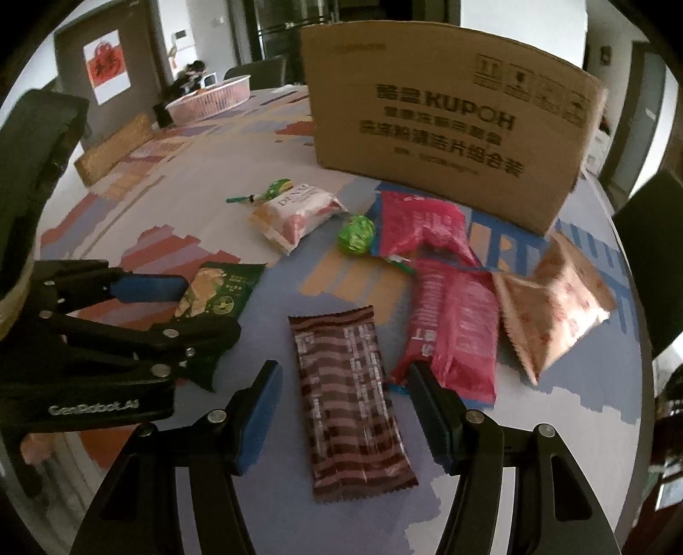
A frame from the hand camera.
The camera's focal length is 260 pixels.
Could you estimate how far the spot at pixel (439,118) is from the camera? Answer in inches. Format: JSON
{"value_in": 5.9}
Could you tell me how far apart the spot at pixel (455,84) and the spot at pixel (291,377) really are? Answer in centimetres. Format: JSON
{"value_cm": 21.0}
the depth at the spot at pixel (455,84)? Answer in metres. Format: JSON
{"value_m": 0.123}
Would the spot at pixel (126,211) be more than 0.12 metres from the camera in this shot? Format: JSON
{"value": true}
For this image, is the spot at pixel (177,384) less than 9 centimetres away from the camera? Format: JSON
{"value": false}
